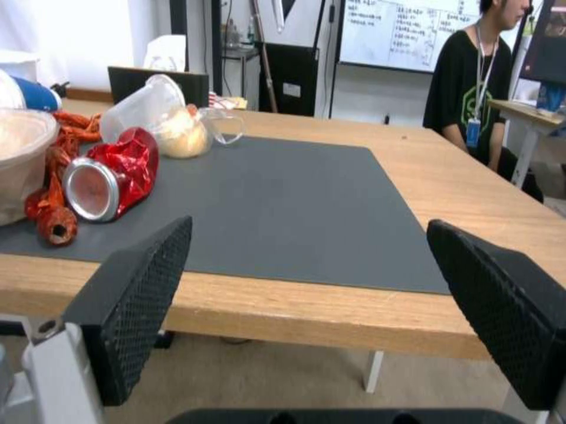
How far is the surface at (228, 70) from me, looking through this camera in cm? Leave out the unit.
174.8

Is the surface at (184, 121) nearer the camera than the surface at (312, 371), or is it the reverse?
surface at (184, 121)

What's the distance to the surface at (496, 127) from the camera position in cm? Leave out the unit.
170.1

ok so the surface at (378, 383) and the surface at (372, 113), which one is further away from the camera in this shot
surface at (372, 113)

